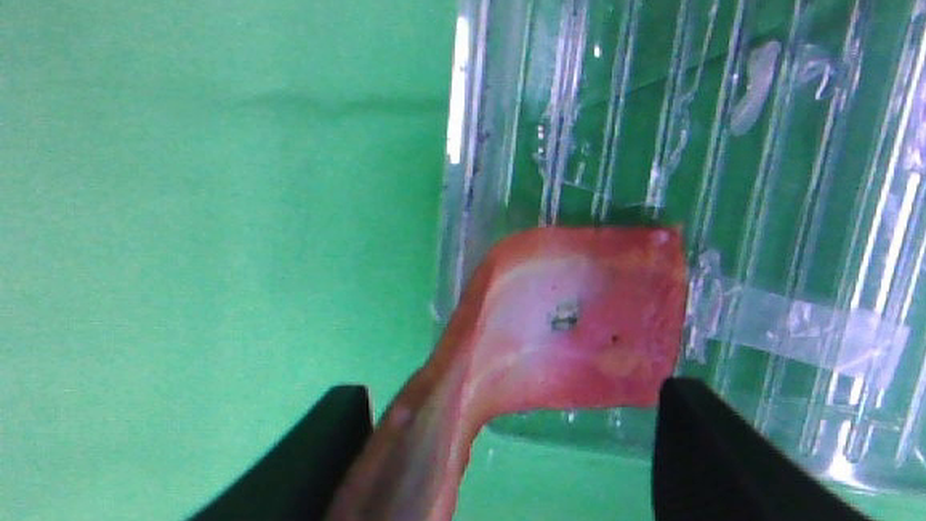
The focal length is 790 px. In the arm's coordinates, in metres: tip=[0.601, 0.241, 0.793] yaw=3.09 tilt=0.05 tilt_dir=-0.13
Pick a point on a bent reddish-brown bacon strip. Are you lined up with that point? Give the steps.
Bent reddish-brown bacon strip: at (561, 332)
Where the gripper would land: (517, 299)
Gap right in the image ≈ 0.010 m
Gap up in the image ≈ -0.011 m
Image right, in the arm's axes = (cos(yaw), sin(yaw)) = (cos(3.09), sin(3.09)) = (-0.999, 0.052)
Image up, in the arm's axes = (-sin(yaw), cos(yaw)) = (-0.052, -0.999)
Move = gap right × image right + gap up × image up = 0.010 × (-0.999, 0.052) + (-0.011) × (-0.052, -0.999) = (-0.009, 0.012) m
New position = tip + move = (0.601, 0.241) + (-0.009, 0.012) = (0.592, 0.253) m
Length of the move = √((-0.009)² + 0.012²) = 0.015 m
Lined up (within 0.02 m)? 0.015 < 0.02, so yes
